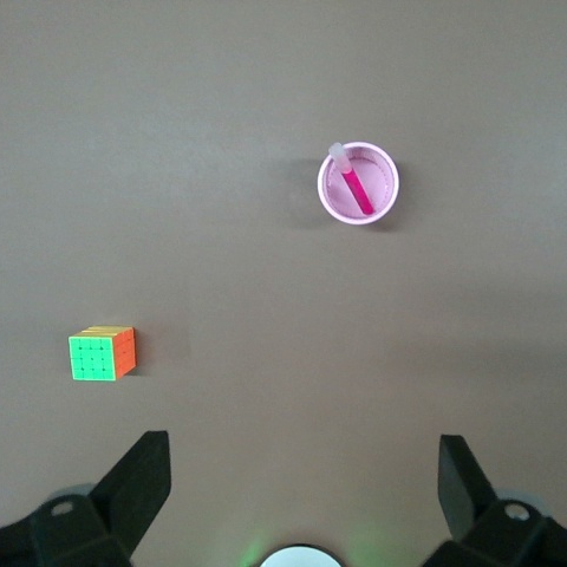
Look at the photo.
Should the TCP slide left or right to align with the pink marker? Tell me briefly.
Right for the pink marker.

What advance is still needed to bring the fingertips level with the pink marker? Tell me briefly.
34.6 centimeters forward.

